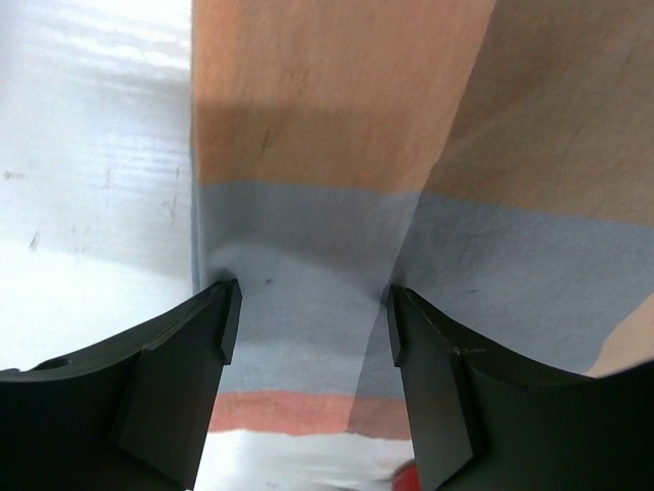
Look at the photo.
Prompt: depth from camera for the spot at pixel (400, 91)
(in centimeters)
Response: 10.3

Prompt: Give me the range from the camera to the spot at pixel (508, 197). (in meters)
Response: 0.126

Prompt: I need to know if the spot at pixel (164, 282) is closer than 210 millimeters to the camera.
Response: yes

